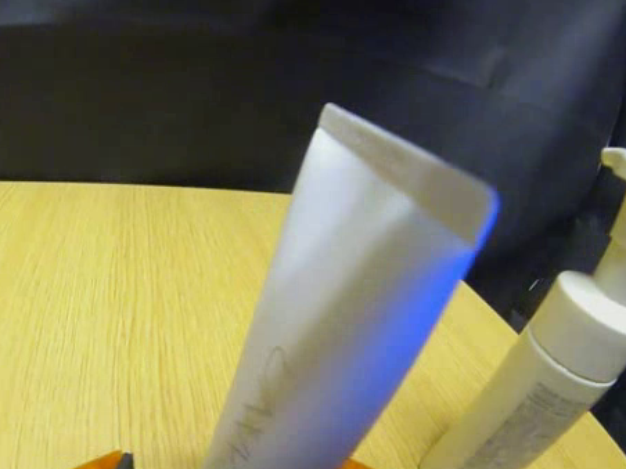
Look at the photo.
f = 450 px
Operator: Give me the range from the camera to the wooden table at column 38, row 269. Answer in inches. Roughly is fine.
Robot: 10 in
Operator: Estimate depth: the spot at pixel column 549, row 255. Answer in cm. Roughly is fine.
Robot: 63 cm
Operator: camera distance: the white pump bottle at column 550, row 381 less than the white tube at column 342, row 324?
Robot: Nope
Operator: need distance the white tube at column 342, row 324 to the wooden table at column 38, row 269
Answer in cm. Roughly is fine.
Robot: 26 cm
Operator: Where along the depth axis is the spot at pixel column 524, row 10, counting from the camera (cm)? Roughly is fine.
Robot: 43 cm
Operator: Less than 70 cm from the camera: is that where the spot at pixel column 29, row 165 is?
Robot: Yep
